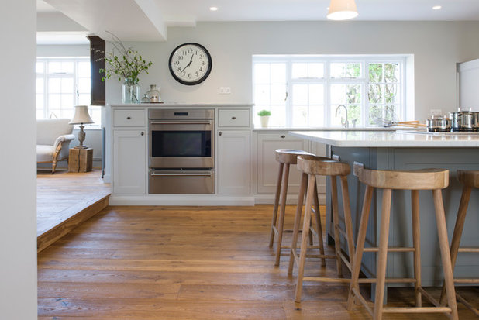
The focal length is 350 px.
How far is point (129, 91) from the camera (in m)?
4.36
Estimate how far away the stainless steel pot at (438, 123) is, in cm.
229.9
